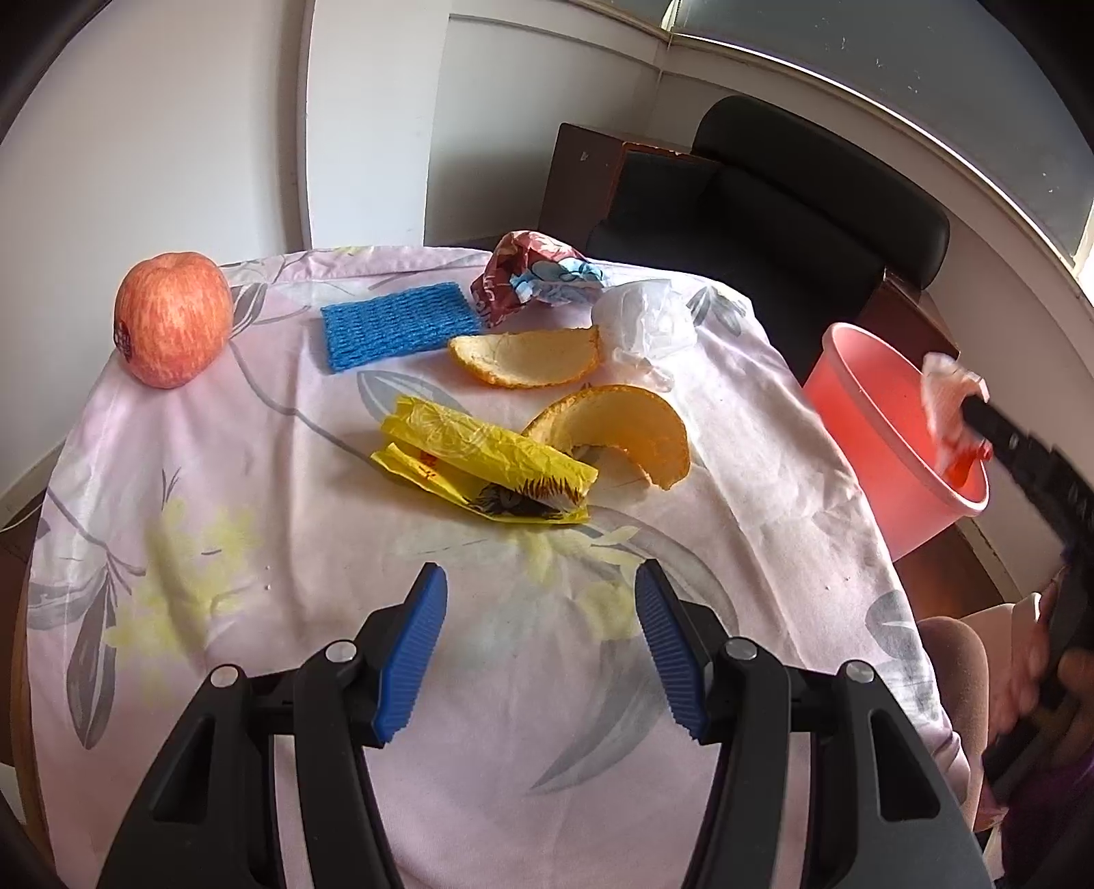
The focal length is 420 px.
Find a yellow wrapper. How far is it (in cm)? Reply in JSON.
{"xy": [484, 467], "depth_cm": 16.4}
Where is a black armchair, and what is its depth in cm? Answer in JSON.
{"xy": [777, 208], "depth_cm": 84.9}
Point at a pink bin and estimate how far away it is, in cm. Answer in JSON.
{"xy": [906, 489], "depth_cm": 21.8}
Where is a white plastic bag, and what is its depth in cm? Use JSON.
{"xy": [643, 319], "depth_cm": 20.0}
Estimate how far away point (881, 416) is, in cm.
22.0
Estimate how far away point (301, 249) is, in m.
0.753
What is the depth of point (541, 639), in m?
0.145
